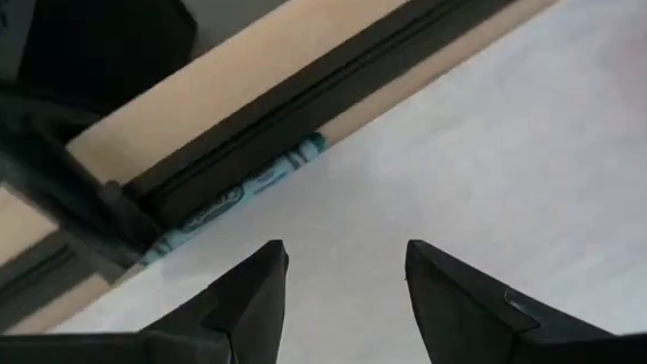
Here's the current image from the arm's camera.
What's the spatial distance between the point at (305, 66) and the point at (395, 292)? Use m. 0.099 meters
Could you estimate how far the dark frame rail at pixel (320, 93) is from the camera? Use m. 0.137 meters
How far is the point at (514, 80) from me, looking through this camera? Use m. 0.158 meters
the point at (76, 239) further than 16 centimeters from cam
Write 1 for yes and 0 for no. 0
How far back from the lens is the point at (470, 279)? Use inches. 3.1 inches
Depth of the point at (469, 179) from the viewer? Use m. 0.159 meters
